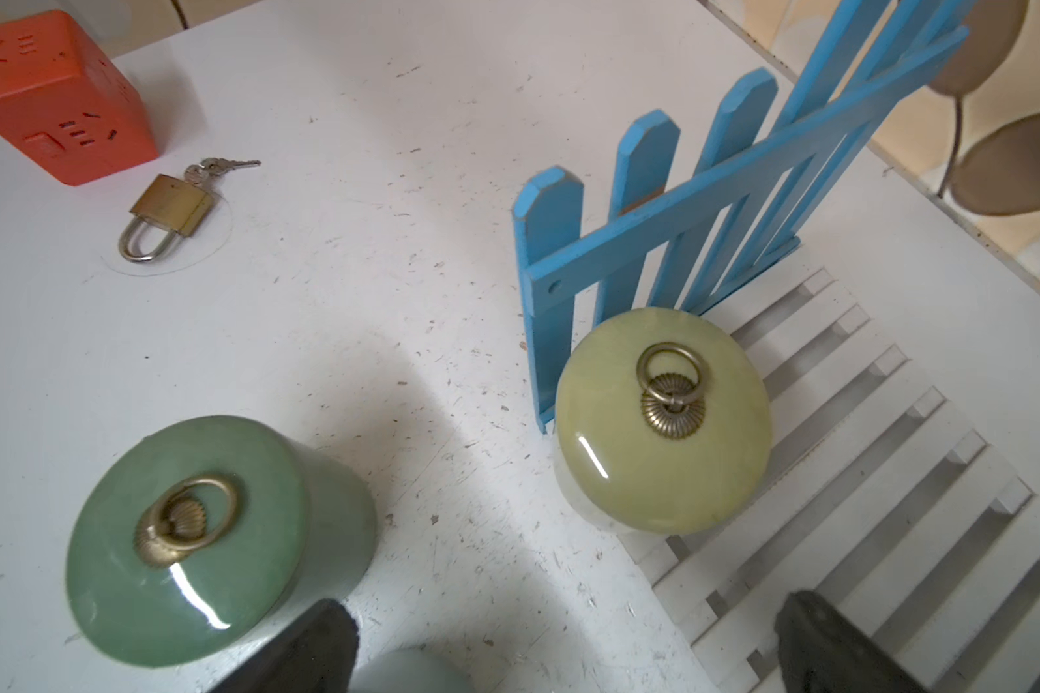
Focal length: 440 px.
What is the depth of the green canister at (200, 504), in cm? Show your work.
Physical size ≈ 7.6 cm
Opposite edges: (168, 428), (253, 629)
Size in the image = sqrt((253 - 168)^2 + (629 - 428)^2) = 218 px
Distance = focal length * physical size / size in the image = 440 * 7.6 / 218 = 15.3 cm
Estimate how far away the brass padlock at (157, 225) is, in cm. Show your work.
Physical size ≈ 6.0 cm
Opposite edges: (131, 260), (190, 182)
Size in the image = sqrt((190 - 131)^2 + (260 - 182)^2) = 98 px
Distance = focal length * physical size / size in the image = 440 * 6.0 / 98 = 26.9 cm
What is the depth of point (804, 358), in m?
0.291
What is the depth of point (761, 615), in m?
0.227
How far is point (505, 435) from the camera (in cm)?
26.2
